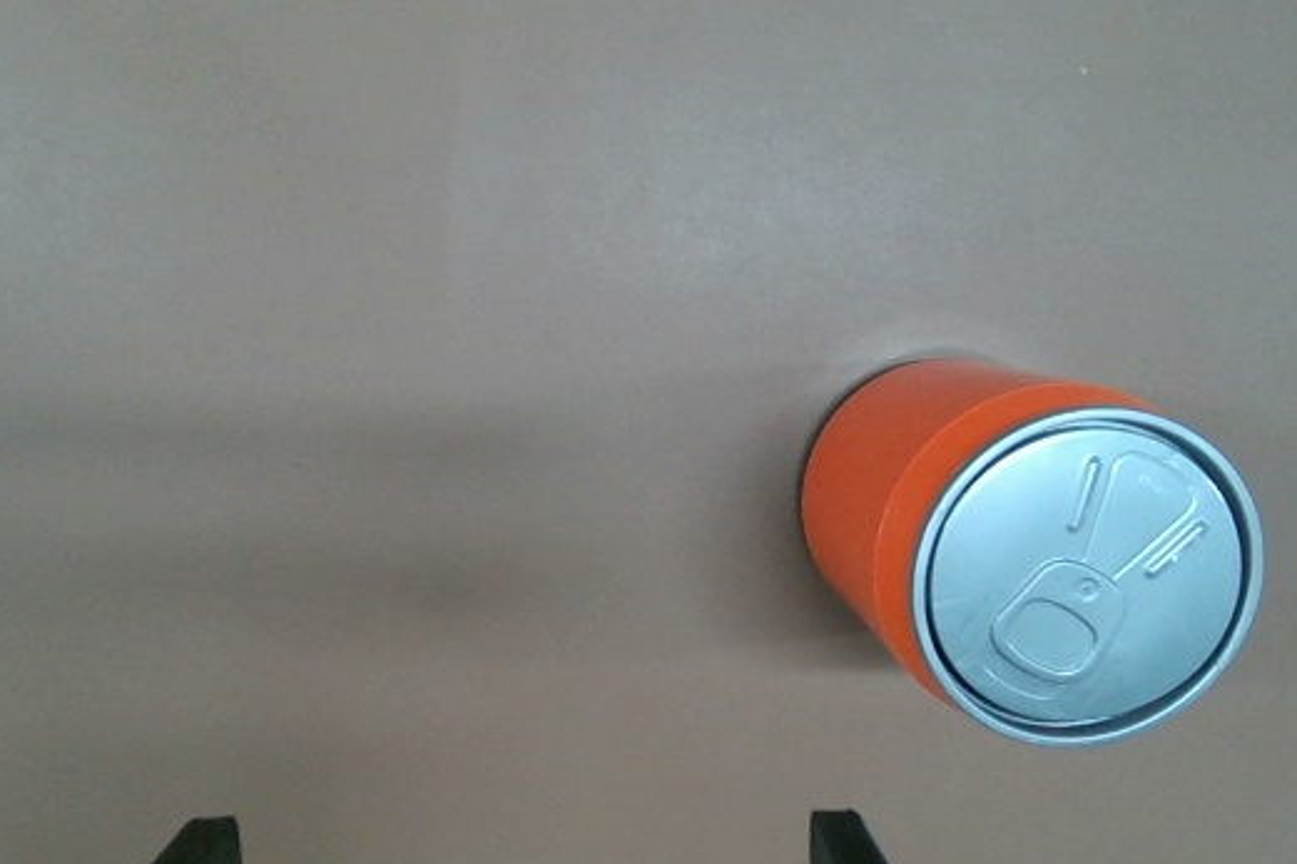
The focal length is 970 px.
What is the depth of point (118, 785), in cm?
68.5
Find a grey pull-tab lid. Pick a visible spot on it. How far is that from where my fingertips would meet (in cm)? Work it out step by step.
Where the fingertips would meet: at (527, 828), depth ≈ 16.4 cm
Grey pull-tab lid: at (1086, 591), depth ≈ 44.3 cm
Ahead = object depth - fingertip depth = 44.3 - 16.4 = 27.9 cm
Right of the fingertips ≈ 24.0 cm
Down from the fingertips ≈ -0.7 cm
Distance = sqrt(ahead^2 + right^2 + down^2) = sqrt(27.9^2 + 24.0^2 + (-0.7)^2) = 36.8 cm
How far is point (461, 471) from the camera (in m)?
0.641
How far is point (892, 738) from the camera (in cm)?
67.6
